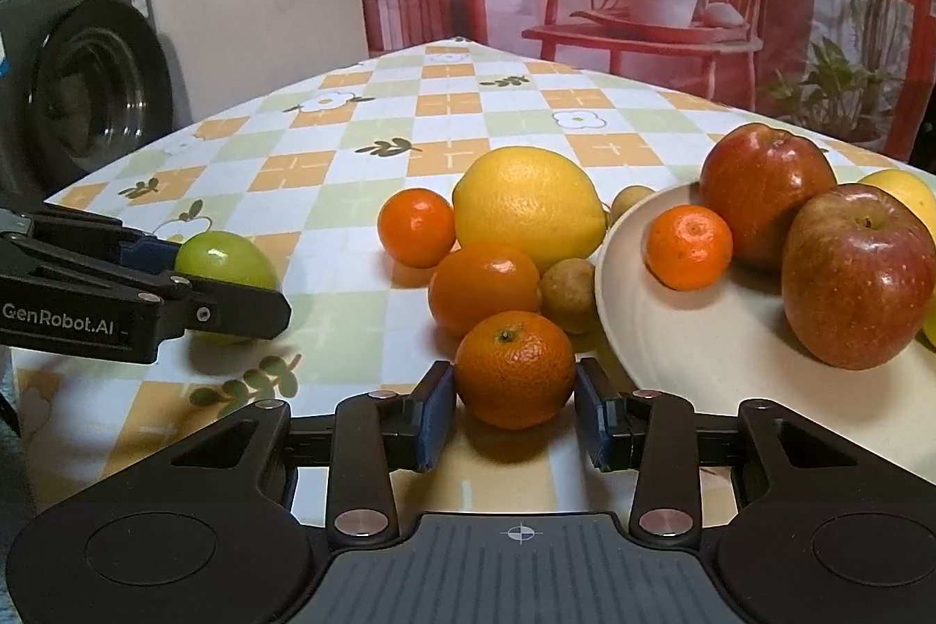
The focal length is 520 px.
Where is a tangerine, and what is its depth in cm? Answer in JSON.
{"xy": [513, 364], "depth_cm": 12.7}
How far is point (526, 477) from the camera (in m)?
0.146
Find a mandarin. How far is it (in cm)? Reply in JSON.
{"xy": [478, 283], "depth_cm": 17.8}
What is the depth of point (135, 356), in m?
0.111
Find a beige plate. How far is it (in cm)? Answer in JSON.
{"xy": [721, 345], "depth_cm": 18.1}
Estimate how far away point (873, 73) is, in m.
0.871
